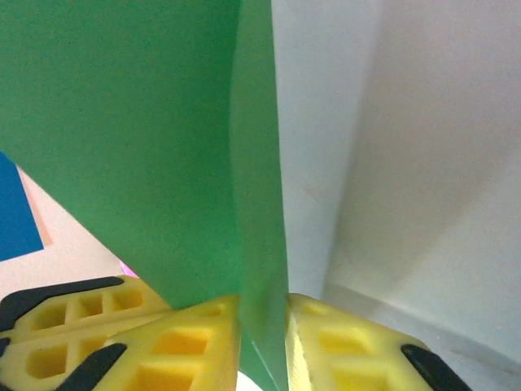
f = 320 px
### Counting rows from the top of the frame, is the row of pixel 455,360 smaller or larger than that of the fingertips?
The row number is larger for pixel 455,360.

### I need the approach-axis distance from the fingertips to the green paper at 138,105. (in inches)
About 0.7 in, forward only.

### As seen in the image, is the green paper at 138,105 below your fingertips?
No.

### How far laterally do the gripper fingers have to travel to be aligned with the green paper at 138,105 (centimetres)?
Looks like 3.3 cm left.

